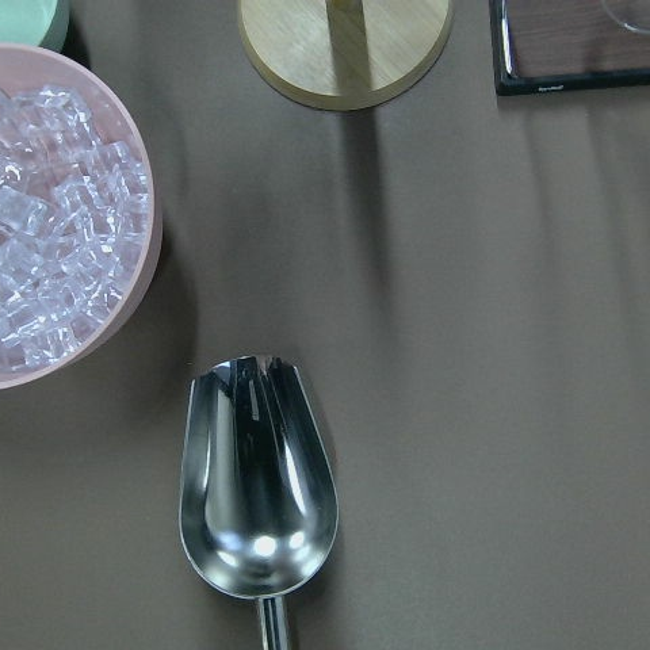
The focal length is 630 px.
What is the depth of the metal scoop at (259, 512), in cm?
38.3
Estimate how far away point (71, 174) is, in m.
0.404
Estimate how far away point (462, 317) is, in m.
0.414
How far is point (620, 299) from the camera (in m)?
0.404
